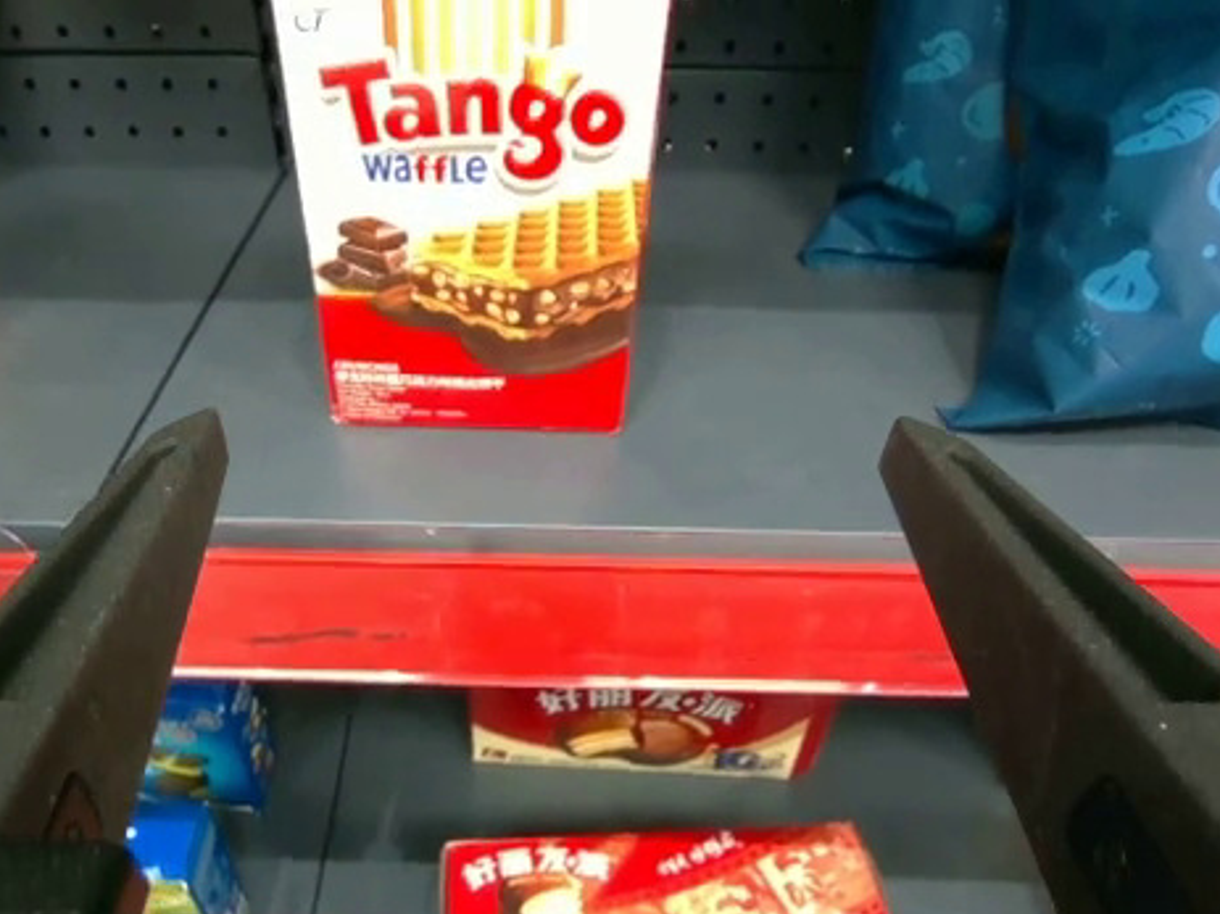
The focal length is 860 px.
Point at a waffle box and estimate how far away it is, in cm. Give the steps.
Position in the image: (470, 209)
Edge pixels: (304, 213), (646, 213)
Span in pixels = 646 - 304 = 342 px
Actual span ≈ 10.6 cm
Depth = focal length × actual span / span in pixels = 860 × 10.6 / 342 = 26.7 cm
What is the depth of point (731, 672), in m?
0.27
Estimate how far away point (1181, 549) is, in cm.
25.6
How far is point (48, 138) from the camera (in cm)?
49.1
